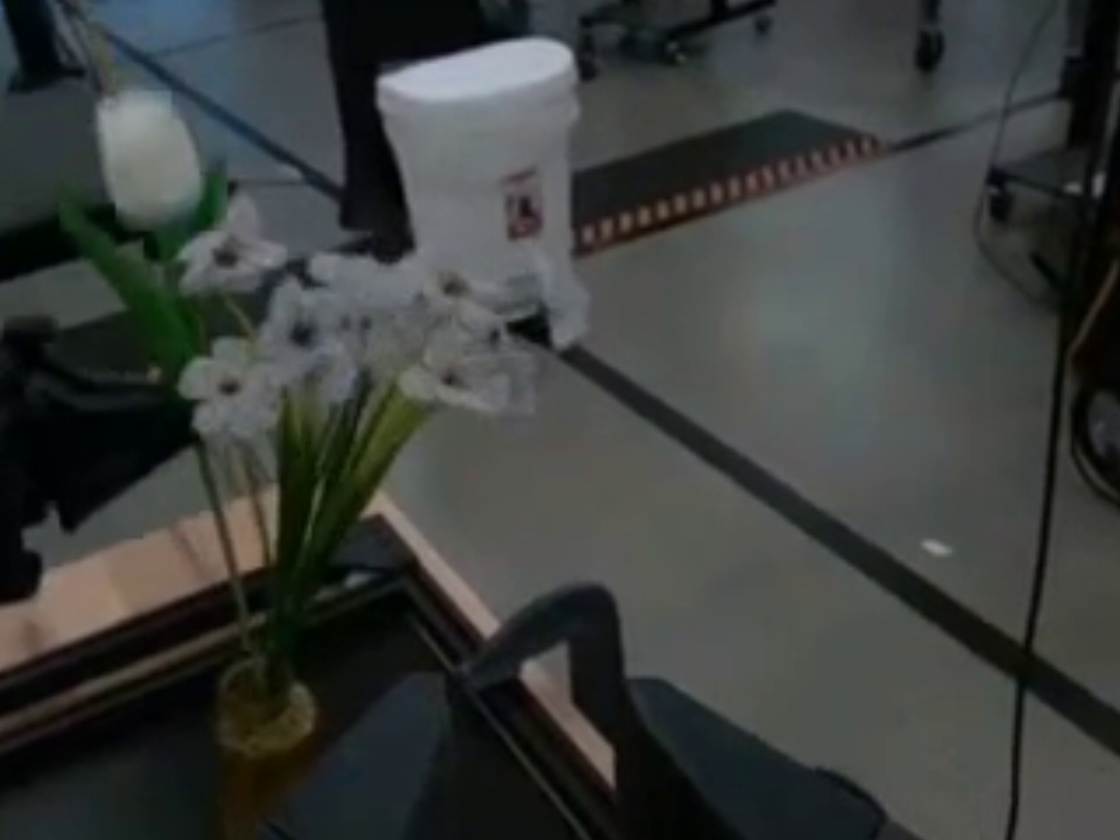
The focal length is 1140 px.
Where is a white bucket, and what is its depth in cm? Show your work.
Location: (481, 106)
Edge pixels: (400, 161), (568, 161)
Size in pixels = 568 - 400 = 168 px
Actual size: about 40.2 cm
Depth = focal length * actual size / size in pixels = 1140 * 40.2 / 168 = 272.8 cm
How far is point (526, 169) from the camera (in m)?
2.668
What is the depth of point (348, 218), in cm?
358.1
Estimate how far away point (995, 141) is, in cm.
349.6
